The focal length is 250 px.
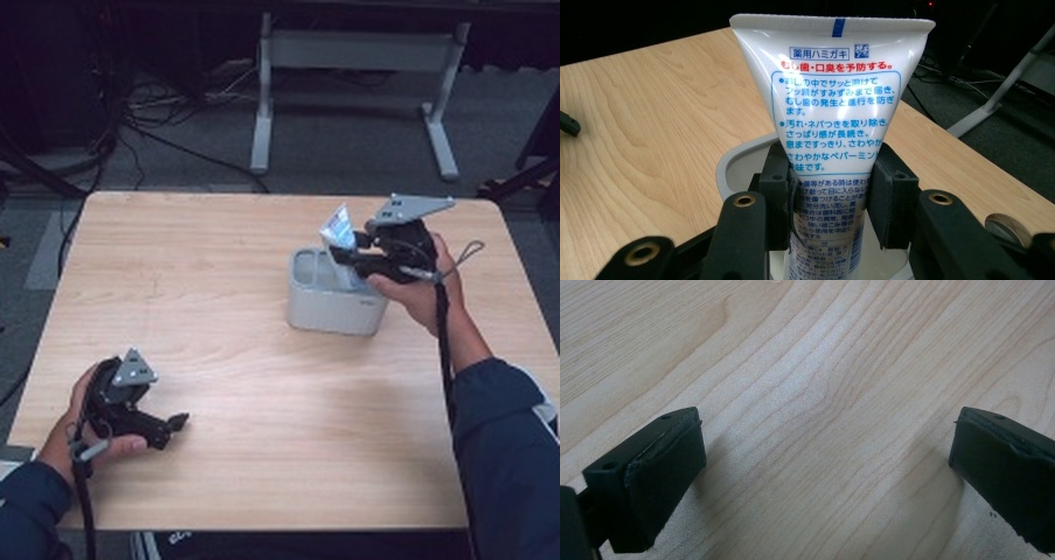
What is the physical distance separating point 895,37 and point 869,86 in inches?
0.67

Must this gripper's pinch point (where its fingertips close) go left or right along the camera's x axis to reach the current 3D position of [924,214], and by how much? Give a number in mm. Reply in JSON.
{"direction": "right", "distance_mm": 21}

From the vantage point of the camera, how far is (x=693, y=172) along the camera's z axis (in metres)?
0.28

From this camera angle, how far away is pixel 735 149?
0.16 meters

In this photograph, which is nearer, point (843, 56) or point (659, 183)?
point (843, 56)

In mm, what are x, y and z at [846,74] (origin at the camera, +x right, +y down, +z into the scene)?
(12, -20, 76)

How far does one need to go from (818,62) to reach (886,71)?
0.02 metres

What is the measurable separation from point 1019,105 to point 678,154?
2006mm

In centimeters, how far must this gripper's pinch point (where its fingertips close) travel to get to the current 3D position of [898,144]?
25.6

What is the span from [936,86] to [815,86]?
5.982 ft

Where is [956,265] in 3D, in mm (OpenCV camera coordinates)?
(29, 24, 49)

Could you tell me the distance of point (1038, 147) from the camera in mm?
1371

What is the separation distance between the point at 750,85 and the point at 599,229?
250 millimetres

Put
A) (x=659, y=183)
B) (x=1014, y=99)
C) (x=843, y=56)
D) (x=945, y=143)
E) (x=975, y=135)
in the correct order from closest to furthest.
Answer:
(x=843, y=56) → (x=659, y=183) → (x=945, y=143) → (x=975, y=135) → (x=1014, y=99)

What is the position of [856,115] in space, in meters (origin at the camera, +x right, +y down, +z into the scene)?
(0.015, -0.008, 0.078)

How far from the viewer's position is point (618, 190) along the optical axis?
25.8 centimetres

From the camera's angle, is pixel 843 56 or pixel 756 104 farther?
pixel 756 104

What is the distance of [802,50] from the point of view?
7.6 centimetres

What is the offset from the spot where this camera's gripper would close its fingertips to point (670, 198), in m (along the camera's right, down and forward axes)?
(-0.148, 0.054, 0.145)

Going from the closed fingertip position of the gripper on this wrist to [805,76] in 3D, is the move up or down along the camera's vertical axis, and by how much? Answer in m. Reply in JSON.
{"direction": "up", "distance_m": 0.026}

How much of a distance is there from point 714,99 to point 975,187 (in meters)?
0.36

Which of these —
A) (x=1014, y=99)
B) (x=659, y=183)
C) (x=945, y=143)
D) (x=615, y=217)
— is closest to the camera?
(x=615, y=217)

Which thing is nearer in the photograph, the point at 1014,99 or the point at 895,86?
the point at 895,86

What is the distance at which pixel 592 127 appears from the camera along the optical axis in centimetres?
30.7

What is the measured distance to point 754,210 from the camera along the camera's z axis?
0.211 feet

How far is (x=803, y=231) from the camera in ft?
0.29

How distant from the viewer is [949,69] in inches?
67.71
